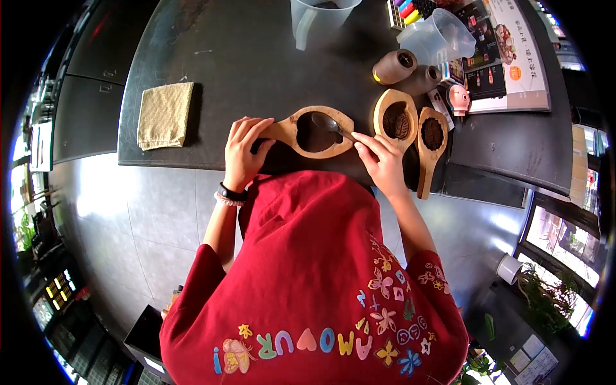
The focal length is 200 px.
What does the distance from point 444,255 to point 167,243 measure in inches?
101.07

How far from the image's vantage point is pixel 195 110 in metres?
0.329

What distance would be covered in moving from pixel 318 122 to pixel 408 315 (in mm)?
340

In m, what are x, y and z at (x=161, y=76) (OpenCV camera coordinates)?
(-0.354, -0.284, 0.289)

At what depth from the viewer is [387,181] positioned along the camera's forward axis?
32.2 cm

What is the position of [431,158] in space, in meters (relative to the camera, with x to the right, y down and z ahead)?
(0.274, -0.090, 0.387)

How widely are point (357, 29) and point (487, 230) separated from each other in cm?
253.9

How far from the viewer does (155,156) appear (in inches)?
13.31

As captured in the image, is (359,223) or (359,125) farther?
(359,125)

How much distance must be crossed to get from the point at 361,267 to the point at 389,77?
13.63 inches

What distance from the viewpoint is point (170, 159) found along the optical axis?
348 millimetres

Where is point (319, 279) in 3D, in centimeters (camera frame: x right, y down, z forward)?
(0.7, 8.9, 20.2)

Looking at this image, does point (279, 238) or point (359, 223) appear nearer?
point (279, 238)

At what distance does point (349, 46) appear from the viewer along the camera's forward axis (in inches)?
13.09

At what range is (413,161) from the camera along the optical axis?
16.78 inches

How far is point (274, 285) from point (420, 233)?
0.291 m

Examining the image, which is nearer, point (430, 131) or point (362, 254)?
point (362, 254)

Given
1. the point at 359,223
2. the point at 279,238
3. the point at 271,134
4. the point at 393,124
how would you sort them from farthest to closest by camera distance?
the point at 393,124
the point at 271,134
the point at 359,223
the point at 279,238

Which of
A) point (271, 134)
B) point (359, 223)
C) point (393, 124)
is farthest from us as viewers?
point (393, 124)

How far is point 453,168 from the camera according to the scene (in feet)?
1.387

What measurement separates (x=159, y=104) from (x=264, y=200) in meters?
0.337

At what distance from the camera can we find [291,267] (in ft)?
0.669

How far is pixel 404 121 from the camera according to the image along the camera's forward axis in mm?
375
